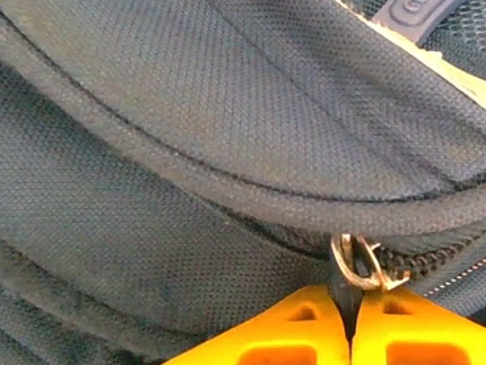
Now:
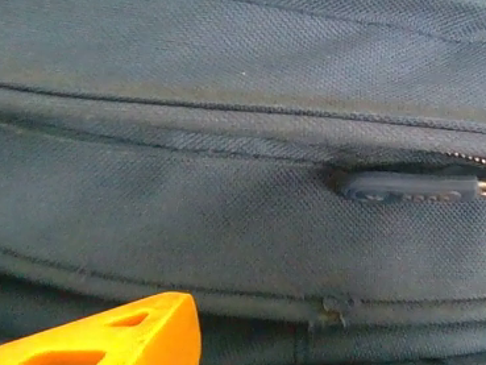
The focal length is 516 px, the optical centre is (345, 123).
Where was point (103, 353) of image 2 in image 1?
on the gripper
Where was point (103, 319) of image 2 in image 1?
on the gripper
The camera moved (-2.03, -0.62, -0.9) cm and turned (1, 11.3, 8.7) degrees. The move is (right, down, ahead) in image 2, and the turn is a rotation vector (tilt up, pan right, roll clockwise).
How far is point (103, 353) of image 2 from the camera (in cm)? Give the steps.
In image 1: it moves with the camera, so can't triangulate
Estimated depth ≈ 7.0 cm
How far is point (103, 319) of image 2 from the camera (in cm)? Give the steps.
In image 1: it moves with the camera, so can't triangulate
Estimated depth ≈ 7.8 cm
